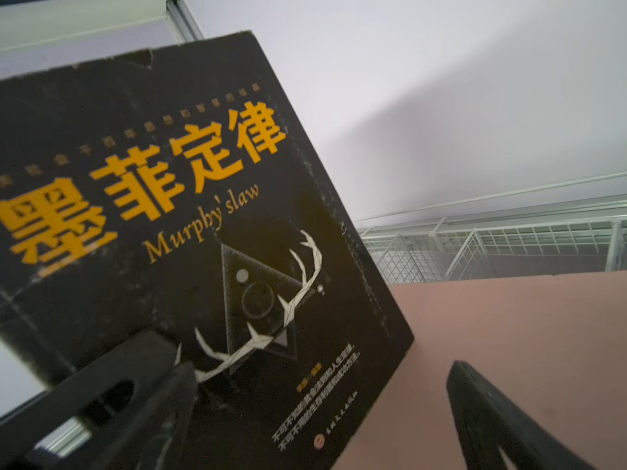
### Distance to the spot at pixel (304, 68) exceeds distance to the spot at pixel (518, 287) by how much, in cm?
22.5 cm

### Length of the straight line joining the spot at pixel (529, 451) and the spot at pixel (518, 287), in cm?
15.3 cm

### Camera distance of the spot at pixel (529, 451), in cm?
5.9 cm

### the spot at pixel (309, 329) further than 30 cm from cam
No

### Need depth of the spot at pixel (172, 235) from the camera. (in cm)
12.7 cm

